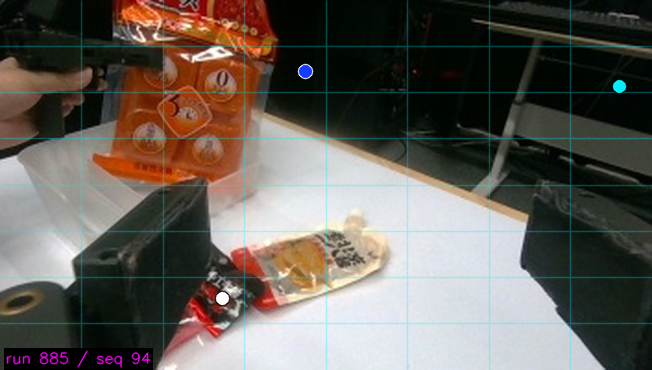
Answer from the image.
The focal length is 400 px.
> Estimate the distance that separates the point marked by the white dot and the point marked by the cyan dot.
186 centimeters
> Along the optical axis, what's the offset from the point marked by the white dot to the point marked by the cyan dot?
125 centimeters
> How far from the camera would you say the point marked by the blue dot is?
176 centimeters
